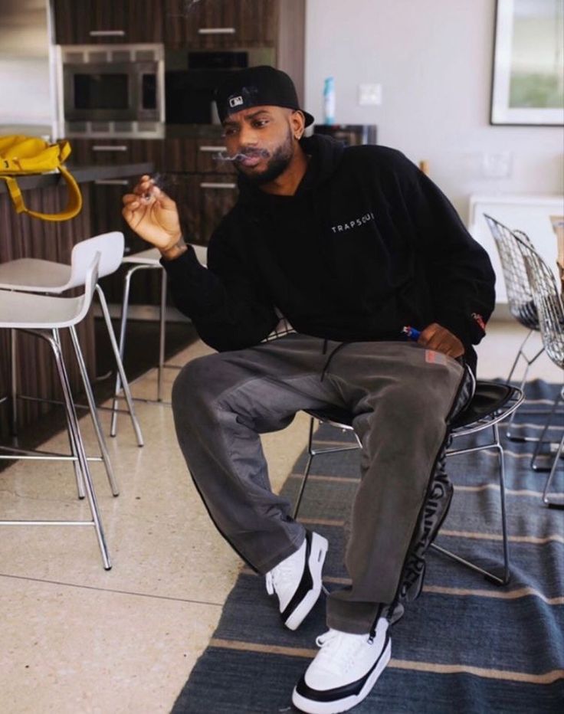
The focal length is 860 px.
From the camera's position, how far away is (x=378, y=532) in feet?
5.45

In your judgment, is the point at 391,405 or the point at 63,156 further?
the point at 63,156

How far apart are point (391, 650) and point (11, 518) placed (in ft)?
3.98

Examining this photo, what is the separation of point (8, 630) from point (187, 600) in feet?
1.33

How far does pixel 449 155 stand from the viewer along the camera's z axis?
5074 mm

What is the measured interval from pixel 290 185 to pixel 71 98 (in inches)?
130

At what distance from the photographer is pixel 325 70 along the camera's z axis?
16.8ft

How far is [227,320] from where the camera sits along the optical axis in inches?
80.7

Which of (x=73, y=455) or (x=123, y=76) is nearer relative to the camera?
(x=73, y=455)

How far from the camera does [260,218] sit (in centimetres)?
212

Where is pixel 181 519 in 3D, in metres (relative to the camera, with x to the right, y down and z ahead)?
(-0.29, 0.47, 2.47)

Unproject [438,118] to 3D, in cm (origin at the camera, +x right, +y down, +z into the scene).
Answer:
(92, -140, 504)

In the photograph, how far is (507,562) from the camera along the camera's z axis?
6.97 ft

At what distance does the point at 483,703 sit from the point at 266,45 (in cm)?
379

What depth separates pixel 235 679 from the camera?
1729 millimetres

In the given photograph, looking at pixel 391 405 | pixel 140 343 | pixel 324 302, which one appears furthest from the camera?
pixel 140 343

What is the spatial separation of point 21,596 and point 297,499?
0.78 meters

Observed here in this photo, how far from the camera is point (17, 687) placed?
1701mm

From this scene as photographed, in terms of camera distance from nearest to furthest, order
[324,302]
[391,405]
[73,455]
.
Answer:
[391,405]
[324,302]
[73,455]

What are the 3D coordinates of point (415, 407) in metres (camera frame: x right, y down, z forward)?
(0.27, 0.10, 1.71)

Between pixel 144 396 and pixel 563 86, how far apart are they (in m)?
3.02

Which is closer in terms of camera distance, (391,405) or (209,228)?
(391,405)

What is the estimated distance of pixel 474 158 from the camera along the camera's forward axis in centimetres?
505
